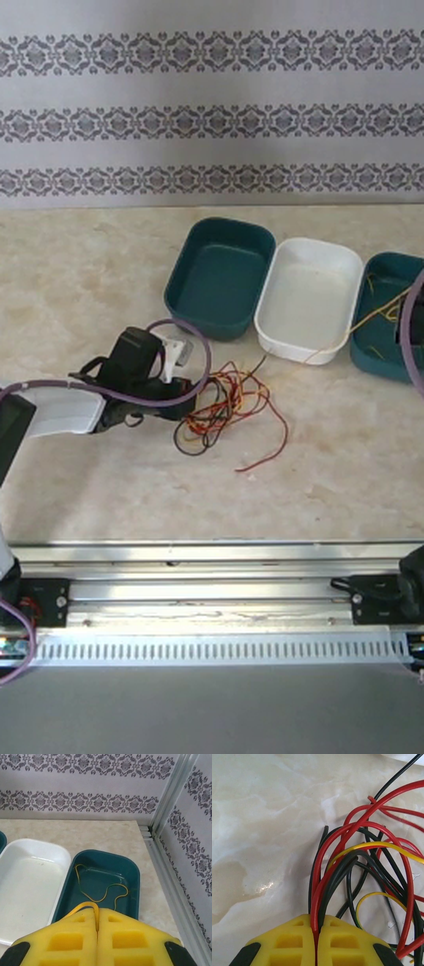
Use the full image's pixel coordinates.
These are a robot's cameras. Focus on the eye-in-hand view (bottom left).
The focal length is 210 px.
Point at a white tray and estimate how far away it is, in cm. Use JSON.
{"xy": [19, 891], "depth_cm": 49.6}
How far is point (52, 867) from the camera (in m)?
0.556
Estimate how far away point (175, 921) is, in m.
0.530
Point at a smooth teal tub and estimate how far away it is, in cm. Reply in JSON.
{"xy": [128, 870], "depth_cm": 53.5}
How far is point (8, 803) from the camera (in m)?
0.628
